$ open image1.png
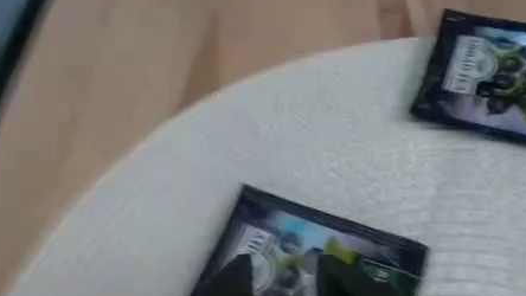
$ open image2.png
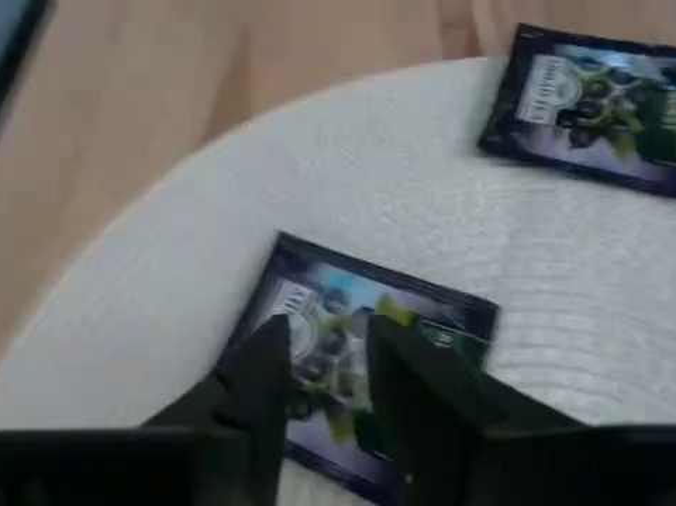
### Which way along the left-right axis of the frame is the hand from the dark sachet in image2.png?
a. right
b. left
b

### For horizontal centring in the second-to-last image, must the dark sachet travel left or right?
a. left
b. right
a

